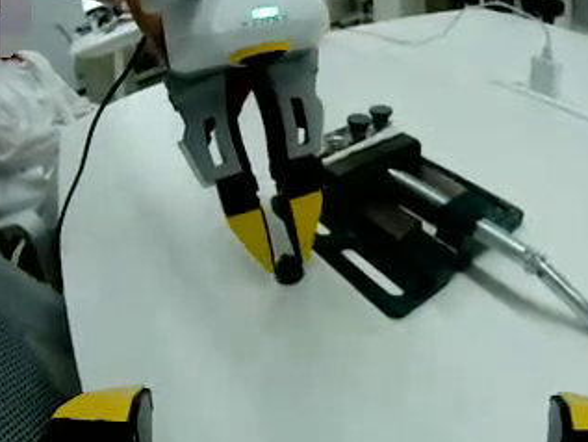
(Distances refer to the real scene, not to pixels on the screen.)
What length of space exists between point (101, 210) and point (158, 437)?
0.249 m

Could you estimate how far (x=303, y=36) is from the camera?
5.75 inches

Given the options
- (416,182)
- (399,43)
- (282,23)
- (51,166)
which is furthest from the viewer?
(51,166)

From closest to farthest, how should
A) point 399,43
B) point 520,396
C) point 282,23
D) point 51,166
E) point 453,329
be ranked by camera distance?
point 282,23 < point 520,396 < point 453,329 < point 399,43 < point 51,166

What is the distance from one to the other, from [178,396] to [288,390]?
62 mm

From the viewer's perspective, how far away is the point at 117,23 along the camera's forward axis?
7.528ft

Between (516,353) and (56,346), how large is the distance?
1.025ft

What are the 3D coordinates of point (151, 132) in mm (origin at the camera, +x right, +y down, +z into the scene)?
(-193, -115, 493)

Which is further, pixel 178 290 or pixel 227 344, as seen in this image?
pixel 178 290

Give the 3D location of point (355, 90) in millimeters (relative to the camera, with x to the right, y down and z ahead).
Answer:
(80, -176, 504)

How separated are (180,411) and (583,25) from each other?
7.338ft

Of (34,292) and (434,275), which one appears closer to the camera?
(434,275)

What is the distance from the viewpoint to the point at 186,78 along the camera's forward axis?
0.626 ft

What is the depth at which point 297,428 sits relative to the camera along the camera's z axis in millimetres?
175

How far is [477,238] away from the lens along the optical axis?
0.705ft

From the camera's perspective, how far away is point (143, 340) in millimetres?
230

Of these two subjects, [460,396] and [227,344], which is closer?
[460,396]

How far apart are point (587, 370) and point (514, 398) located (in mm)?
48

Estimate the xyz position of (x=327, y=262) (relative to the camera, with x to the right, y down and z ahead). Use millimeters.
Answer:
(22, 28, 261)

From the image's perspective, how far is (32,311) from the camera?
247 millimetres

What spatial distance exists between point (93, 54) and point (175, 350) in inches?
80.04

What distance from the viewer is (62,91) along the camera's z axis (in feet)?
3.429

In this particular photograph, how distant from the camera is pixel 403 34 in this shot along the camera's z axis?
74.8cm
